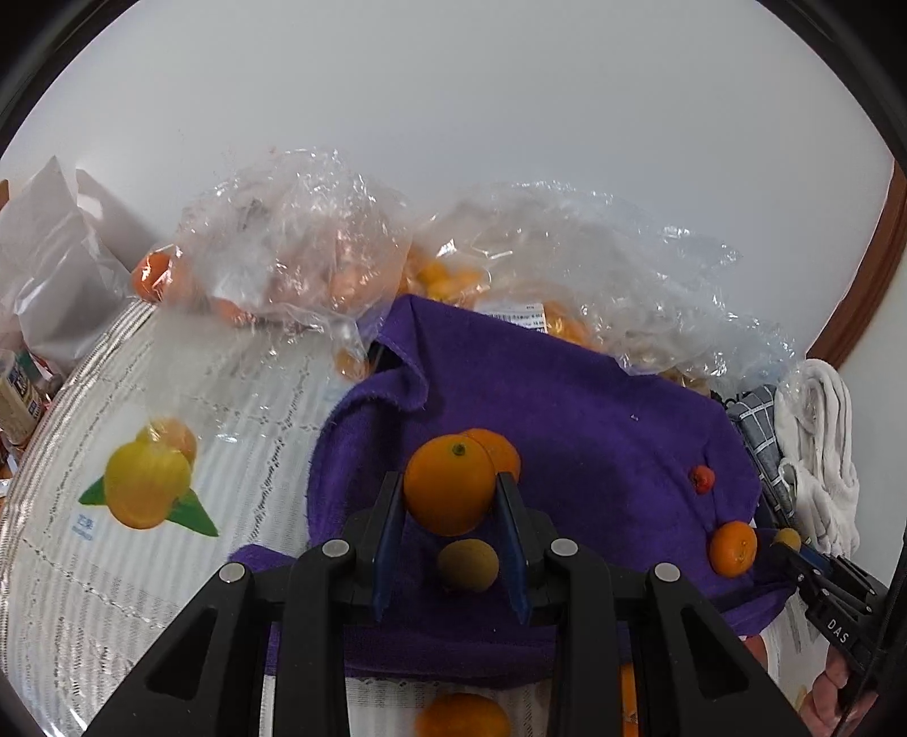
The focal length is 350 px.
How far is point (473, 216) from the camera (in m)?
0.263
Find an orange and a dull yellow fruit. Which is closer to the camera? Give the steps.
Orange: pixel (449, 485), depth ≈ 10.5 cm
Dull yellow fruit: pixel (468, 564), depth ≈ 12.7 cm
Comparison: 10.5 < 12.7
Answer: orange
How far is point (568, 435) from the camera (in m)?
0.225
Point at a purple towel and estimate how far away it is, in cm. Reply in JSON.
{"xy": [567, 397], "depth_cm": 25.0}
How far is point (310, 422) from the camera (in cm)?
17.8
